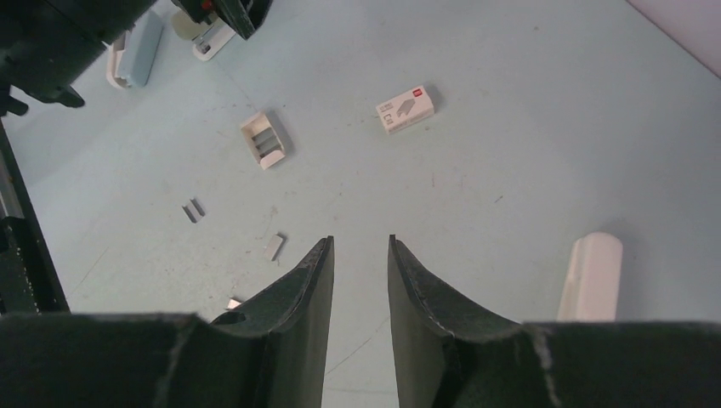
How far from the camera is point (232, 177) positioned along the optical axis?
1.384ft

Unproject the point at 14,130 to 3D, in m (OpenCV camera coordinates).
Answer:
(-0.481, -0.102, 0.501)

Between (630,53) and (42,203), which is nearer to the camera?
(630,53)

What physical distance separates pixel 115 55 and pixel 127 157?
13.2 cm

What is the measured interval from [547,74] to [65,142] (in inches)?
23.49

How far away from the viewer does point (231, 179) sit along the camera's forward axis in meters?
0.421

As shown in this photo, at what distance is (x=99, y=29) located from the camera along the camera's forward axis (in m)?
0.225

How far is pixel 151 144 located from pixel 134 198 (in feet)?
0.231

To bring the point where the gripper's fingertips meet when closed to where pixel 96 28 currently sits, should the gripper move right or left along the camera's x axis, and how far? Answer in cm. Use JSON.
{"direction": "left", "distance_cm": 16.3}

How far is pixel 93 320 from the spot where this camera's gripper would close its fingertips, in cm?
11.9

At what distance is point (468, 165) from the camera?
374 millimetres

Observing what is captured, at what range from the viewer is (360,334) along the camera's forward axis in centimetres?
35.7

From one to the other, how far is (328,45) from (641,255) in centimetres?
39.2

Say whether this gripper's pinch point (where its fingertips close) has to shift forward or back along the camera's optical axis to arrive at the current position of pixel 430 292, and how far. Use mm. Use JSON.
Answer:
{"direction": "back", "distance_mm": 60}

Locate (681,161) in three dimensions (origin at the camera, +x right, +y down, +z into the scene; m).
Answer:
(0.296, -0.040, 0.338)

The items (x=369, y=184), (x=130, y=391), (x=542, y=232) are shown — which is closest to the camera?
(x=130, y=391)

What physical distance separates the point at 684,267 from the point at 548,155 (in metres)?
0.149

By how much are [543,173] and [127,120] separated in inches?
19.67

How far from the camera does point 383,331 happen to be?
1.159ft

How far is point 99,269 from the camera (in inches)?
16.83

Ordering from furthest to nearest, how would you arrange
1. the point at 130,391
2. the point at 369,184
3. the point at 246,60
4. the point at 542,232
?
the point at 246,60, the point at 369,184, the point at 542,232, the point at 130,391

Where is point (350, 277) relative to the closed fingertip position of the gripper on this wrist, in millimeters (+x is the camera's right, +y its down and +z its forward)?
(-11, 57, 221)

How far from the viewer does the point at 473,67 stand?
39.7 centimetres

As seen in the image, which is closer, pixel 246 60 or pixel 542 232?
pixel 542 232

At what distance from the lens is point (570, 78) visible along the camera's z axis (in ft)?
1.229

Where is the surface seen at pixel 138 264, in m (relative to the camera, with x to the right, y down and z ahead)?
(-0.260, 0.070, 0.419)

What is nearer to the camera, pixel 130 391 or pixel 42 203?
pixel 130 391
